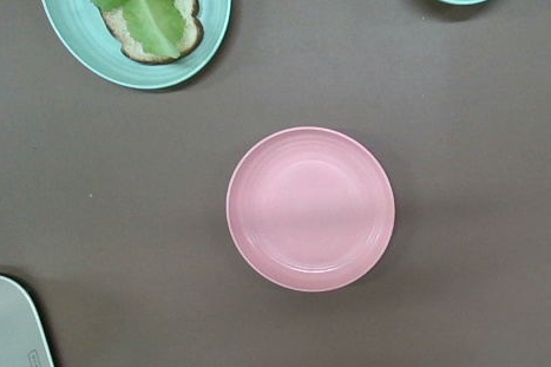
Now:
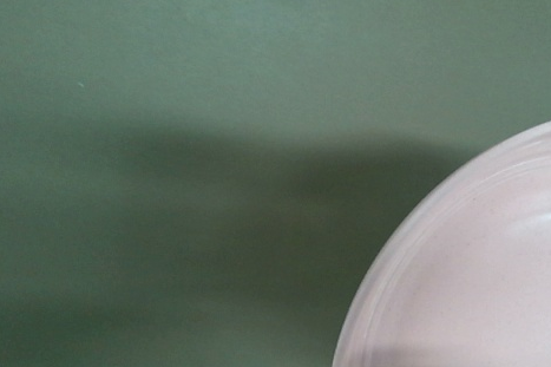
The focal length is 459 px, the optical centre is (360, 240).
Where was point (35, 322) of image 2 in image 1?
[405, 240]
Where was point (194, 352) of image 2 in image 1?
[495, 251]
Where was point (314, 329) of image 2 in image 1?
out of view
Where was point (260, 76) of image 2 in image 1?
[519, 61]
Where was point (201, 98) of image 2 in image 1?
[486, 83]
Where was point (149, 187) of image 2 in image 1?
[461, 144]
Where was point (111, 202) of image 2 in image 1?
[441, 158]
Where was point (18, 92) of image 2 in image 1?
[392, 104]
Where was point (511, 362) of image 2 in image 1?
out of view
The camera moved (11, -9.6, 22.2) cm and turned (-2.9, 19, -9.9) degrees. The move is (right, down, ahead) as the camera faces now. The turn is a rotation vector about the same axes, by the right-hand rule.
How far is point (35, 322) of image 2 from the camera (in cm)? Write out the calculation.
Same point in image 1: (405, 240)
Lens distortion: small
Corrected for the turn = (405, 240) rotated by (2.9, -19, 9.9) degrees = (253, 211)
Shift in x = 253 − 35 = 218 px
Pixels from centre = 253 − 360 = -107 px
Depth = (focal length × move right − pixels from centre × move ahead) / shift = (459 × 11 − (-107) × 22.2) / 218 = (5049 − (-2375.4)) / 218 = 7424.4 / 218 = 34.1 cm
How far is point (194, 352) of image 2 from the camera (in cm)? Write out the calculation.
Same point in image 1: (495, 251)
Lens distortion: small
Corrected for the turn = (495, 251) rotated by (2.9, -19, 9.9) degrees = (338, 237)
Shift in x = 338 − 194 = 144 px
Pixels from centre = 338 − 360 = -22 px
Depth = (focal length × move right − pixels from centre × move ahead) / shift = (459 × 11 − (-22) × 22.2) / 144 = (5049 − (-488.4)) / 144 = 5537.4 / 144 = 38.5 cm
